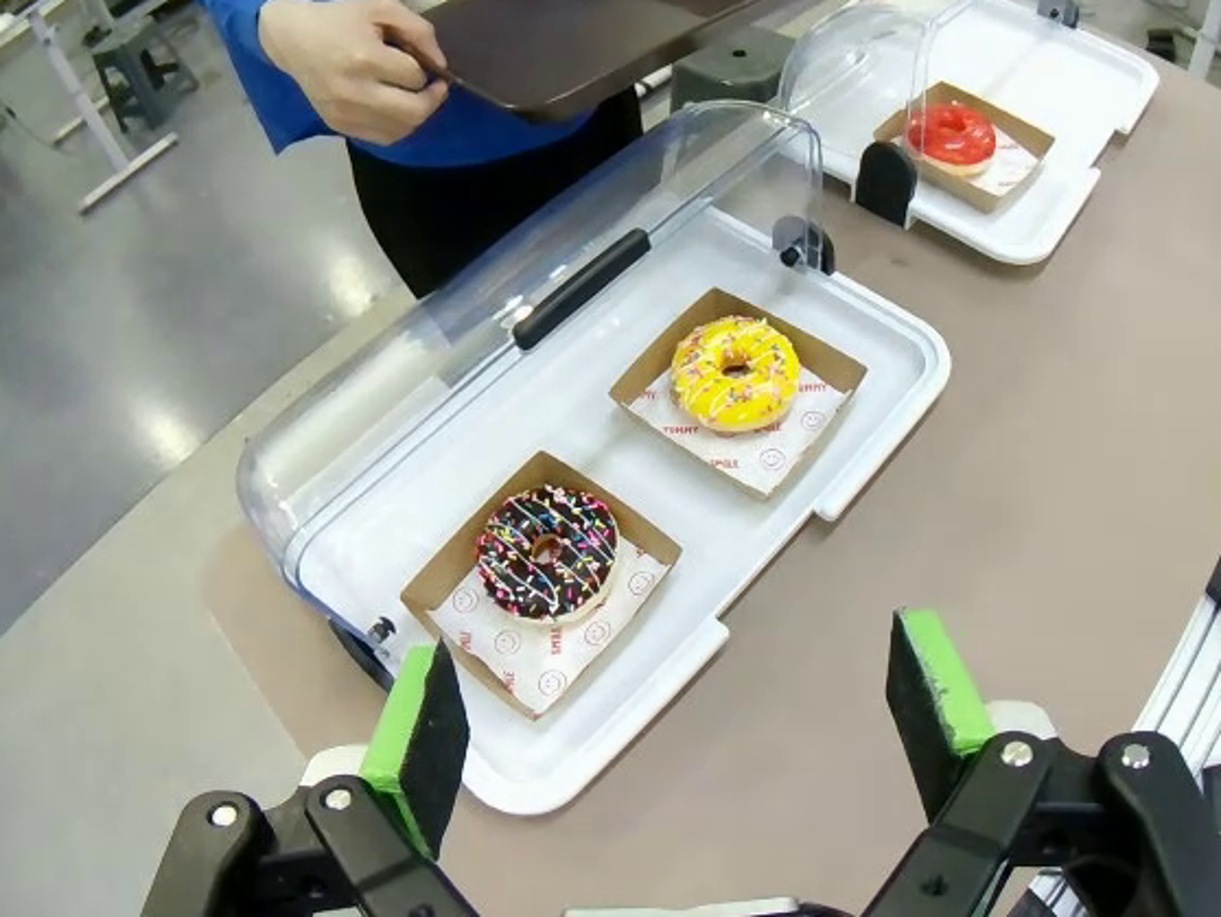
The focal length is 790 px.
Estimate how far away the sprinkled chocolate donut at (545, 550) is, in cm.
52.7
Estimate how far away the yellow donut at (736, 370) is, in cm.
57.2
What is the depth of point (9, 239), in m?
2.50
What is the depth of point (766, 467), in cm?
54.6
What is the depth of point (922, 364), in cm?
56.8
